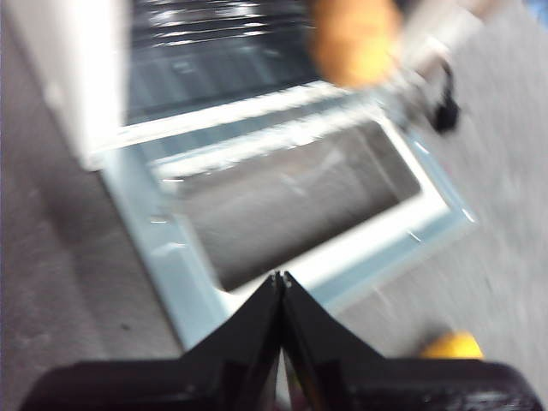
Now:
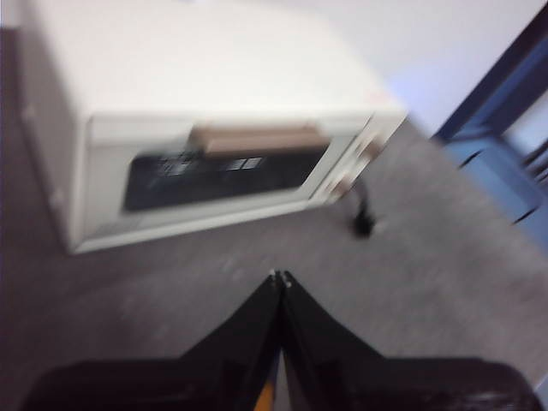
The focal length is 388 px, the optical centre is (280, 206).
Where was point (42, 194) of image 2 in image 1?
[34, 87]
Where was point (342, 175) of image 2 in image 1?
[436, 48]
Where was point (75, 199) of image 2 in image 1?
[80, 95]
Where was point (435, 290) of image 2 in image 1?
[527, 196]
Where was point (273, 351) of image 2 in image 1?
on the gripper
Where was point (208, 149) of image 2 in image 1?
out of view
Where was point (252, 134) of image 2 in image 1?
out of view
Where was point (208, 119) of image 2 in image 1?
out of view
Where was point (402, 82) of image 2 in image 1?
out of view
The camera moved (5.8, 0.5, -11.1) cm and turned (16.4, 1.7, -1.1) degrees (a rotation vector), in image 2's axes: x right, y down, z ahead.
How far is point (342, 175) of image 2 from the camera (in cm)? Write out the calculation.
In image 1: (436, 48)
Lens distortion: small
Corrected for the turn = (436, 48) rotated by (-16.4, -1.7, 1.1) degrees = (414, 170)
Shift in x = 414 − 342 = 72 px
Pixels from centre = 414 − 280 = 134 px
Depth = (focal length × move right − pixels from centre × move ahead) / shift = (388 × 5.8 − 134 × (-11.1)) / 72 = (2250.4 − (-1487.4)) / 72 = 3737.8 / 72 = 51.9 cm
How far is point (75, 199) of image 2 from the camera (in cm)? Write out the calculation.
In image 1: (80, 95)
Lens distortion: small
Corrected for the turn = (80, 95) rotated by (-16.4, -1.7, 1.1) degrees = (75, 204)
Shift in y = 204 − 199 = 5 px, too small to triangulate
Depth ≈ 32.3 cm
